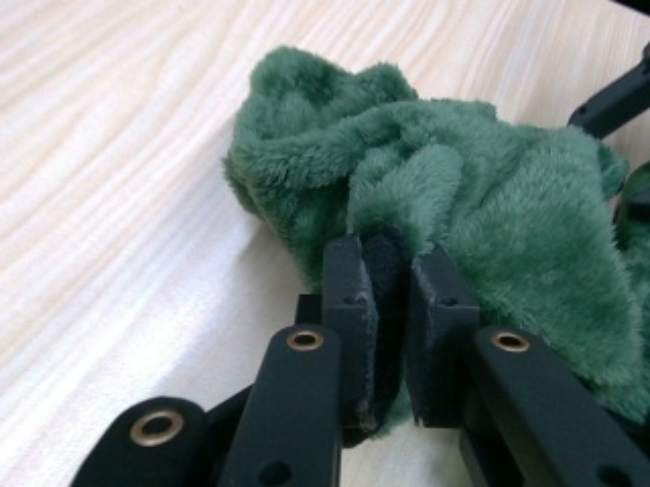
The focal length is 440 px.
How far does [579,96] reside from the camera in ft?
0.870

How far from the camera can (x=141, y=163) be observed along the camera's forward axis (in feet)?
0.655

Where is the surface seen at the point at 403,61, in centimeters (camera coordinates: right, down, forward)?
(4.7, -10.8, 26.0)

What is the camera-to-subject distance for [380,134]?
0.110 metres

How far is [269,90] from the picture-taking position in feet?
0.533

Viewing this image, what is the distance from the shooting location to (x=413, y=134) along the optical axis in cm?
10.5

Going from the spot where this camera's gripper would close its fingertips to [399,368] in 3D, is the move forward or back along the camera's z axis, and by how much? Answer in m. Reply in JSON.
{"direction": "back", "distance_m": 0.021}

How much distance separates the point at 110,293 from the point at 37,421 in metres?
0.047

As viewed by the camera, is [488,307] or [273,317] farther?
[273,317]

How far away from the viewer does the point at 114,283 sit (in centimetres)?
17.1

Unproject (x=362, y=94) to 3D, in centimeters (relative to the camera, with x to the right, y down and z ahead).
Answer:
(1.5, -5.8, 17.0)

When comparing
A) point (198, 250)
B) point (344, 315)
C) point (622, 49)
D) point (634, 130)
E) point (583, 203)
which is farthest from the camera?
point (622, 49)

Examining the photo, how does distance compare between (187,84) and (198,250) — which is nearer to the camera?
(198,250)

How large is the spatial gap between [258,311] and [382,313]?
3.49 inches

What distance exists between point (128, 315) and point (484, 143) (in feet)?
0.445

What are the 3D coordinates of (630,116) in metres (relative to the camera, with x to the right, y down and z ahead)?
(0.136, -0.057, 0.190)

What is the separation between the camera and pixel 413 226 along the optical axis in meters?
0.094

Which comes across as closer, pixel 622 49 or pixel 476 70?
pixel 476 70

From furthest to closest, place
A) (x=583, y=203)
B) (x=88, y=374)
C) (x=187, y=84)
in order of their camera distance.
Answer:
(x=187, y=84), (x=88, y=374), (x=583, y=203)

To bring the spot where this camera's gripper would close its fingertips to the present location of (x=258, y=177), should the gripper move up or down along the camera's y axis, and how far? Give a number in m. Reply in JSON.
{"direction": "up", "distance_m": 0.025}

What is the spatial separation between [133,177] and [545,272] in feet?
0.555

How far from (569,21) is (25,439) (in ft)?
1.253

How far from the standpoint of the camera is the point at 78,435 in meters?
0.144

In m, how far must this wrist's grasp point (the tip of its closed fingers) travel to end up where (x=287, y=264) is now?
0.076

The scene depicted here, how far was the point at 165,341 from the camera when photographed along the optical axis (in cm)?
16.2

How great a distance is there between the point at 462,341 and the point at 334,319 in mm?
22

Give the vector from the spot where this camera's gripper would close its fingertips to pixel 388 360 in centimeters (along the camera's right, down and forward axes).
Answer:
(0.0, 1.7, -2.1)
